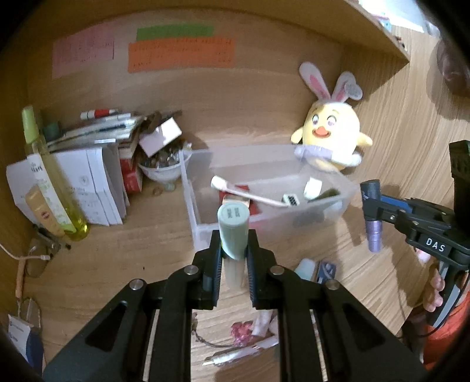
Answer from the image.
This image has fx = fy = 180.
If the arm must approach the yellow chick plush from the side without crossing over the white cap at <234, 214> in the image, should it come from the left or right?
right
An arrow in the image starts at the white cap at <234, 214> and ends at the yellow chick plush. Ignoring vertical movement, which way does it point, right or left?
right
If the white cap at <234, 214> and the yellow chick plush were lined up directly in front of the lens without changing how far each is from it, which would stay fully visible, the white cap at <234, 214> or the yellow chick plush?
the white cap
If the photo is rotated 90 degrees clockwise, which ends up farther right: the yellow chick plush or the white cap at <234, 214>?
the yellow chick plush
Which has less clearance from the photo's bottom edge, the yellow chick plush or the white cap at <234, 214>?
the white cap
